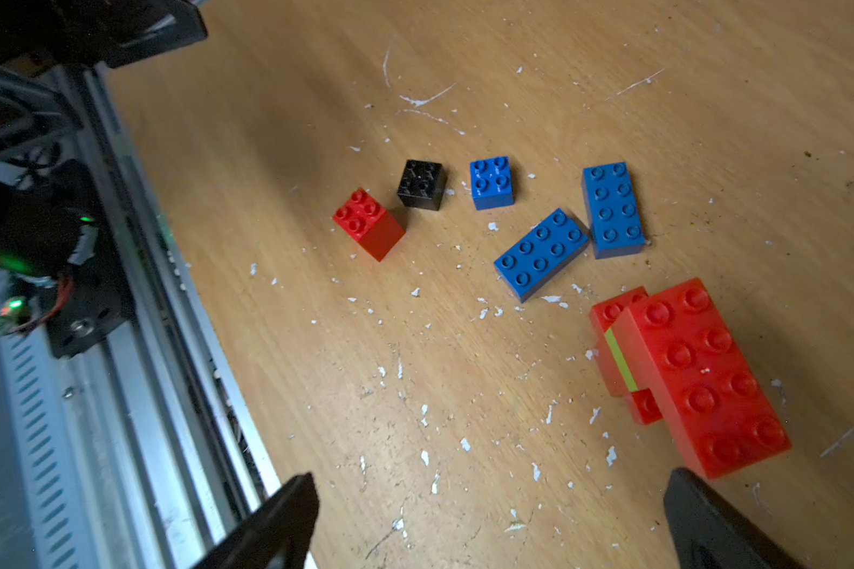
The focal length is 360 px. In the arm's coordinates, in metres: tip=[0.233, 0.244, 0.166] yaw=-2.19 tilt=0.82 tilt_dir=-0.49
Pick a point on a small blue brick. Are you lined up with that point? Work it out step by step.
Small blue brick: pixel (545, 251)
Going straight down, the gripper lands at: (517, 452)
Offset right in the picture ≈ 0.024 m
Offset up in the picture ≈ 0.124 m
Picture right, in the arm's axes = (cos(yaw), sin(yaw)) = (cos(-2.19), sin(-2.19)) = (-0.580, -0.814)
Picture up, in the arm's axes = (-sin(yaw), cos(yaw)) = (0.814, -0.580)
Move = offset right × picture right + offset up × picture up = 0.024 × (-0.580, -0.814) + 0.124 × (0.814, -0.580) = (0.087, -0.091) m
Target = tip + move = (0.233, 0.244) + (0.087, -0.091) = (0.320, 0.153) m
Length of the move = √(0.087² + (-0.091)²) = 0.126 m
Lined up (within 0.02 m)? 0.126 ≥ 0.02, so no
